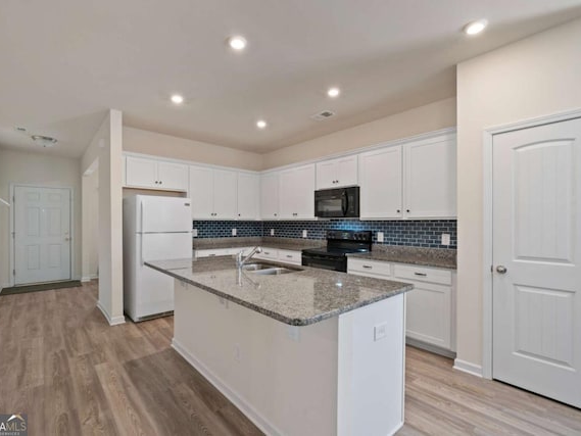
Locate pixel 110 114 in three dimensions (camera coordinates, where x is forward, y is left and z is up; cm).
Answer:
(352, 217, 125)

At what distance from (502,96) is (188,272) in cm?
280

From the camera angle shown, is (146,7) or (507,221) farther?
(507,221)

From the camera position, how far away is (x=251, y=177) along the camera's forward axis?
536 centimetres

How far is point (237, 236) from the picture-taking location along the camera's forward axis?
547cm

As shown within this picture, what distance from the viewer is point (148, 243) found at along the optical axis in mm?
3764

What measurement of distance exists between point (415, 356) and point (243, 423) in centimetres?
175

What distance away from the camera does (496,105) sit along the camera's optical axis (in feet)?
7.72

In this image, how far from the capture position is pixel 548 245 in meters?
2.12

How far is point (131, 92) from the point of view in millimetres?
3047

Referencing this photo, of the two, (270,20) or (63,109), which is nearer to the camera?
(270,20)

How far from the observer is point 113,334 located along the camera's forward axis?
3.30 meters

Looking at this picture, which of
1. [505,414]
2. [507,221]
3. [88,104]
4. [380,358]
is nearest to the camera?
[380,358]

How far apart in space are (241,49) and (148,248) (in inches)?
105

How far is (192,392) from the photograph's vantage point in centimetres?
220

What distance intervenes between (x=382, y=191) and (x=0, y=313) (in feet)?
17.5

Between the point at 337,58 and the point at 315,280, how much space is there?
72.2 inches

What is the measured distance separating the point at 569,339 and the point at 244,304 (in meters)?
2.28

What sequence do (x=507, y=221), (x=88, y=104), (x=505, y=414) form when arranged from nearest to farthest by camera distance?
(x=505, y=414) → (x=507, y=221) → (x=88, y=104)

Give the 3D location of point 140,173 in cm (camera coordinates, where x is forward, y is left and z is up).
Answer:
(407, 209, 63)

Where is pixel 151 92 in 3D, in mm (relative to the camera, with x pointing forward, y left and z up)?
(3058, 1453, 1314)

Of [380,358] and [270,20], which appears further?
[270,20]

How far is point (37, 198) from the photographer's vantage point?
579 cm
